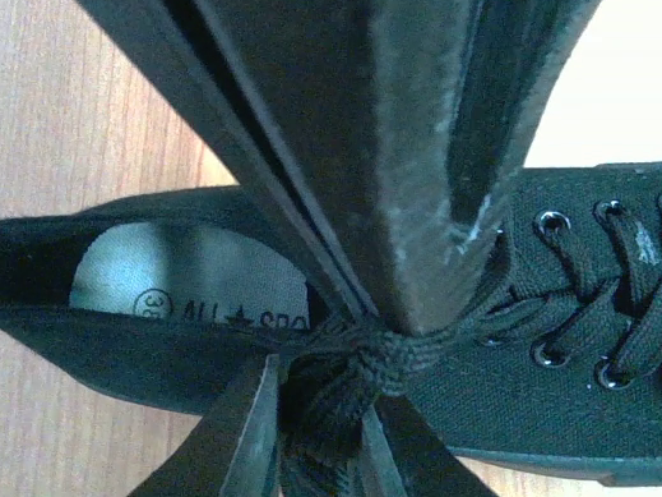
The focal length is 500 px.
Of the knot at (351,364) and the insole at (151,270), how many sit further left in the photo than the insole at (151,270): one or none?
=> none
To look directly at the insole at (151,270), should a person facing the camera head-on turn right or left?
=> right
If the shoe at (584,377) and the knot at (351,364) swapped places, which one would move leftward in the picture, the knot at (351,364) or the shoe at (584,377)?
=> the shoe
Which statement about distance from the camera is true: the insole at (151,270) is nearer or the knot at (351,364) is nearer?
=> the knot is nearer
